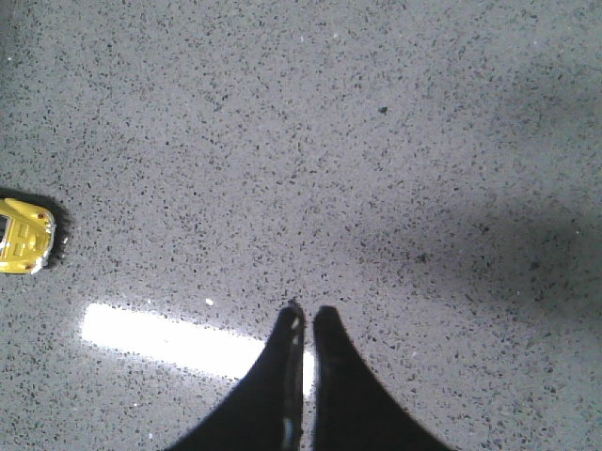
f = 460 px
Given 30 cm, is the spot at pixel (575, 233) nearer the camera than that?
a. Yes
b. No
a
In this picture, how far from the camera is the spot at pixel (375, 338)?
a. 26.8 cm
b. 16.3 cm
a
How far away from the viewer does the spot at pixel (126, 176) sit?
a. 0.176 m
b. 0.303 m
b
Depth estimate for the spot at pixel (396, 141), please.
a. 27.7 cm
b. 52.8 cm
a
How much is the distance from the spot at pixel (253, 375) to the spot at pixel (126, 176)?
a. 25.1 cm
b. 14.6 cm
a
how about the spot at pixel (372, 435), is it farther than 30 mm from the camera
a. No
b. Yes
b
